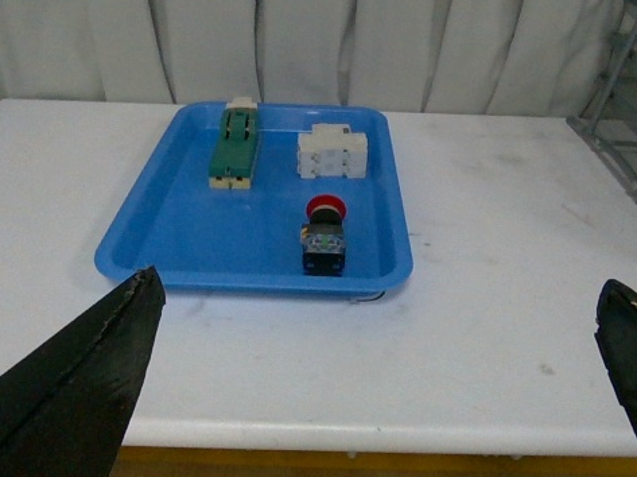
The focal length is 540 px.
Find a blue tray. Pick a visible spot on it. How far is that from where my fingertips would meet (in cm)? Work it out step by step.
Where the fingertips would meet: at (370, 275), depth ≈ 10.2 cm
Blue tray: at (210, 240), depth ≈ 50.7 cm
Ahead = object depth − fingertip depth = 50.7 − 10.2 = 40.5 cm
Right of the fingertips ≈ -11.5 cm
Down from the fingertips ≈ 5.3 cm
Distance = √(ahead² + right² + down²) = √(40.5² + (-11.5)² + 5.3²) = 42.4 cm
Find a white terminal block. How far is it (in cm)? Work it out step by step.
Location: (330, 150)
Edges: (298, 151), (366, 151)
Span in pixels = 366 − 298 = 68 px
Physical span ≈ 7.4 cm
Distance = focal length × physical span / span in pixels = 540 × 7.4 / 68 = 58.8 cm
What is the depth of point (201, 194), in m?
0.568
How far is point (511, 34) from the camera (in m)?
0.682
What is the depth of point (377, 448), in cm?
34.9
